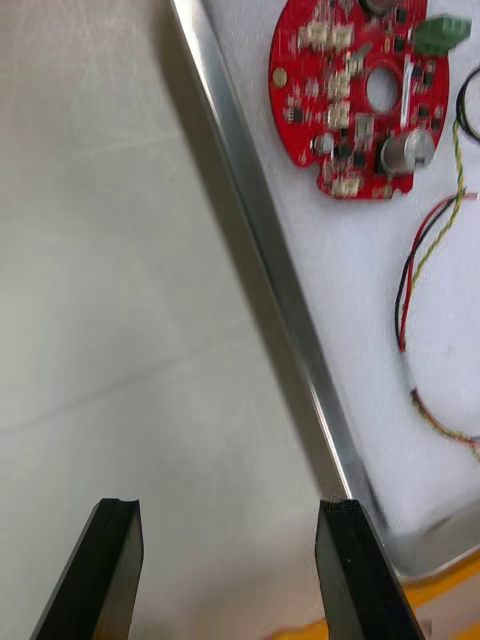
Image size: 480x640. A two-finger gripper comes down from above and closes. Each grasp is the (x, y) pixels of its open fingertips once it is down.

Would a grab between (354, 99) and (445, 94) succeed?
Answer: No

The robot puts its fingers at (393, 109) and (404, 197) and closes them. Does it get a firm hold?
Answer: Yes

